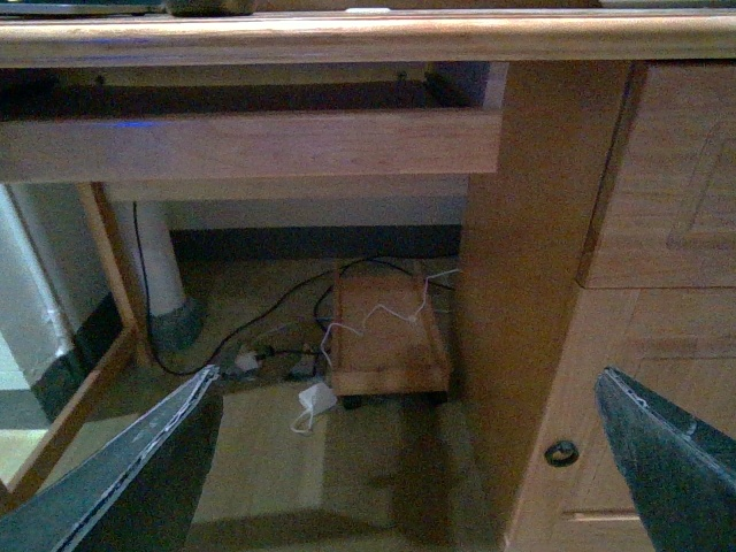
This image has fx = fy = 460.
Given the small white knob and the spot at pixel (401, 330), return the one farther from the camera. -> small white knob not found
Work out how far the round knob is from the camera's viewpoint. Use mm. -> 555
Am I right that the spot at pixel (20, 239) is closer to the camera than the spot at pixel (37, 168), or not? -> nope
